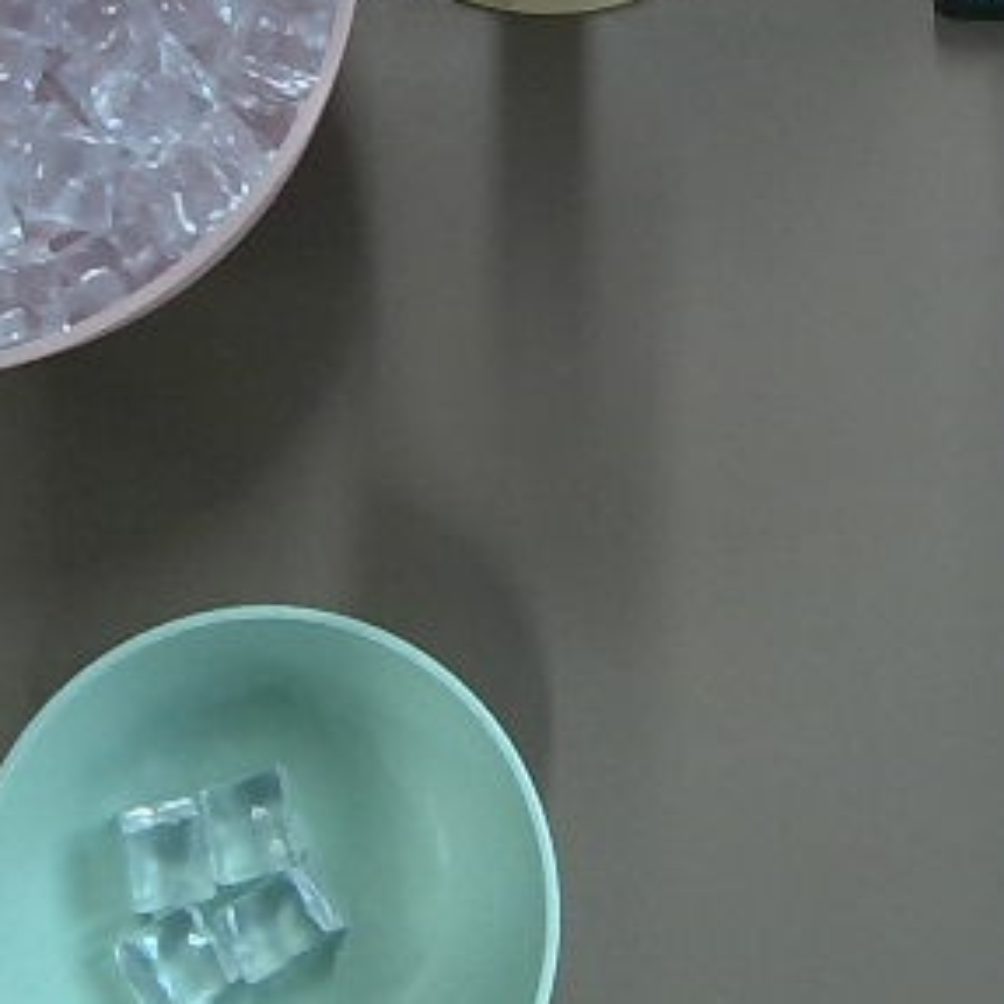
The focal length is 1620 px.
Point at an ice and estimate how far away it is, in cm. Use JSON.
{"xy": [169, 960], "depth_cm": 40.8}
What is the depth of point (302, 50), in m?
0.38
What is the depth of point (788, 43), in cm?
45.4
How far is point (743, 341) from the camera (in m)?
0.44
